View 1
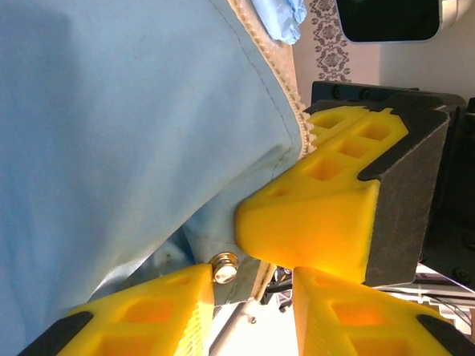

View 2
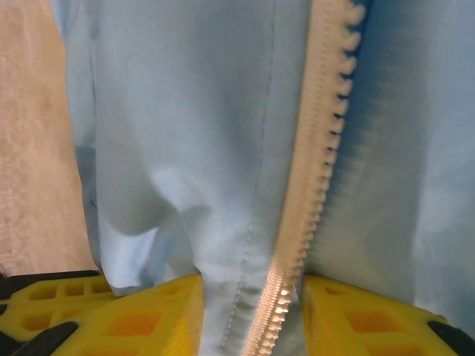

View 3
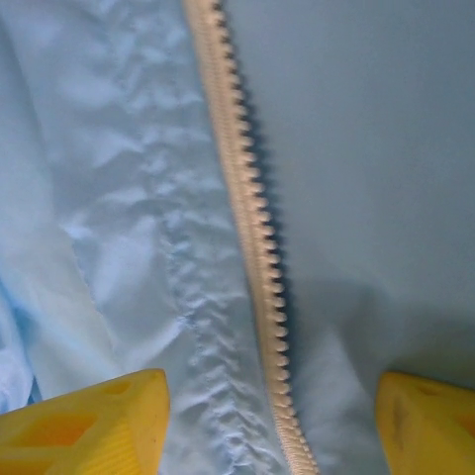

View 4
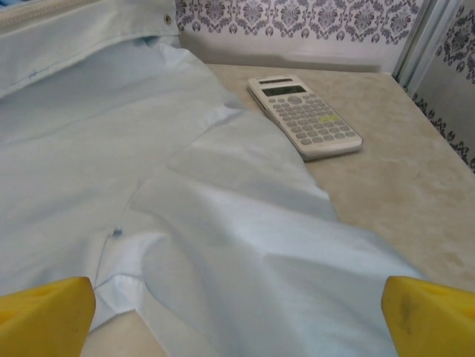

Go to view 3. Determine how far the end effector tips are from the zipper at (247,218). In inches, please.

1.6 in.

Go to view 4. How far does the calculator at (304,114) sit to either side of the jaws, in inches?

Right 3.2 in.

